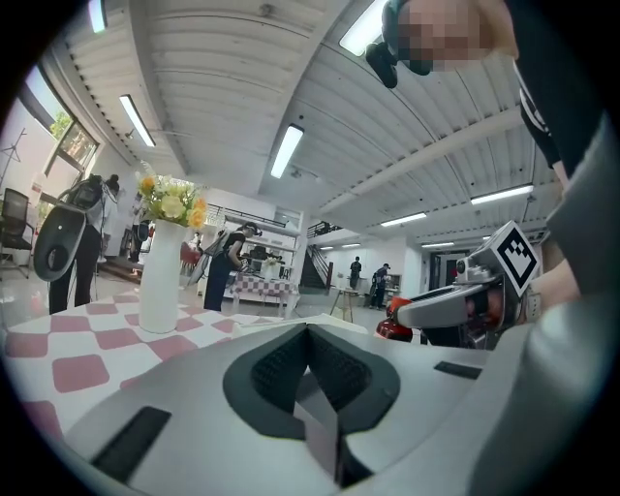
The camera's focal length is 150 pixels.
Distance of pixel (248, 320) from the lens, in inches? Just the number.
17.3
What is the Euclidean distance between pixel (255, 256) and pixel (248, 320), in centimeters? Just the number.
347.7
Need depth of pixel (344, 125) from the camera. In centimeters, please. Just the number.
167.1
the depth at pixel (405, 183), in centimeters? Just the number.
255.9
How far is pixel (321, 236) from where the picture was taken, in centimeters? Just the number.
586.5
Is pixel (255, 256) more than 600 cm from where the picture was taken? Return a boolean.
False
